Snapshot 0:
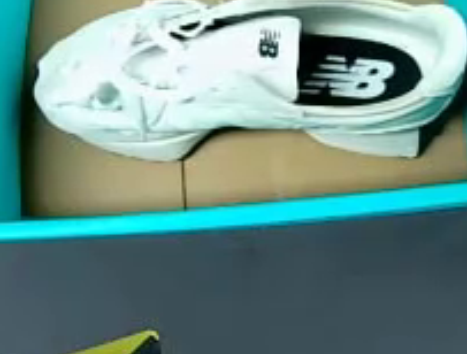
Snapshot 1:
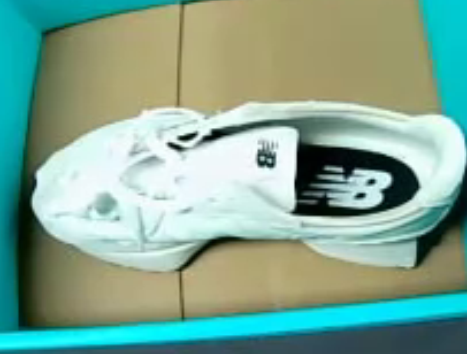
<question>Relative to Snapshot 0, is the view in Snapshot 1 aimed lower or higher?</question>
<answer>Higher.</answer>
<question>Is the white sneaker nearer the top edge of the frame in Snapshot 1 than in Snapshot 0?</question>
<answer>No.</answer>
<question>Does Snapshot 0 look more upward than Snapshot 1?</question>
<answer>No.</answer>
